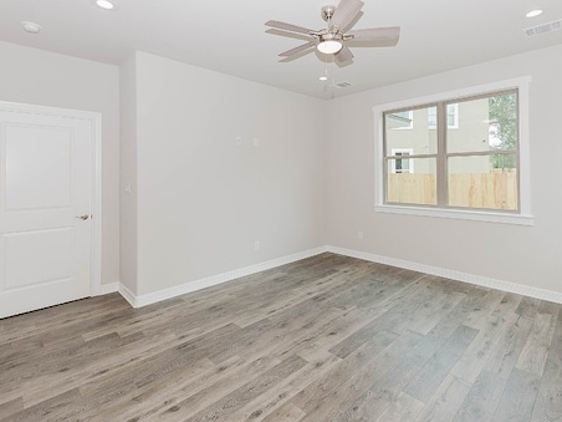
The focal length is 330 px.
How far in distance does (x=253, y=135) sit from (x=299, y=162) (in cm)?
105

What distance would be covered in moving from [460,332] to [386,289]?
1230 millimetres

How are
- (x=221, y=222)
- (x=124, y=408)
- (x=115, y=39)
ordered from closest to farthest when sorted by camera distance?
(x=124, y=408) → (x=115, y=39) → (x=221, y=222)

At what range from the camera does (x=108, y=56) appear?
3.91 metres

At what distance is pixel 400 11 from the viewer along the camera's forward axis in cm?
289

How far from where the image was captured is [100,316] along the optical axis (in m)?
3.46

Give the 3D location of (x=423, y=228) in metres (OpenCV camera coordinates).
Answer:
(2.07, 0.26, 4.77)

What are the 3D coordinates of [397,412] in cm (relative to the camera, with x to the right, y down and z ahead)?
(70, 121, 191)

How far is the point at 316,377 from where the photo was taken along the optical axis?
7.54 feet

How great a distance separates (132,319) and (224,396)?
170 centimetres

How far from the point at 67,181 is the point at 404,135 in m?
4.59

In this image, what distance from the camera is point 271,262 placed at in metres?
5.24

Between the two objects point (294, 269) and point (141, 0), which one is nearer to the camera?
point (141, 0)

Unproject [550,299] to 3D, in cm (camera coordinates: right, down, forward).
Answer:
(300, 99, 356)

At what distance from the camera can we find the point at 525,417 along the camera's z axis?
182 centimetres

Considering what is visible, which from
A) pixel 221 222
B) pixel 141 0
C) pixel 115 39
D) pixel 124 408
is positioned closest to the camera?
pixel 124 408

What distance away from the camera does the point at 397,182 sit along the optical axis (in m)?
5.24

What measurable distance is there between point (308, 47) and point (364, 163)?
3012 mm

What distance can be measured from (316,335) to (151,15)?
313 cm

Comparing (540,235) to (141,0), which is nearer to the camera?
(141,0)

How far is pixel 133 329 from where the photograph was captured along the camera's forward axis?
10.4 ft

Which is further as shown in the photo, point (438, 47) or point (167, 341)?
point (438, 47)

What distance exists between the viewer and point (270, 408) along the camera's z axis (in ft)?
6.52
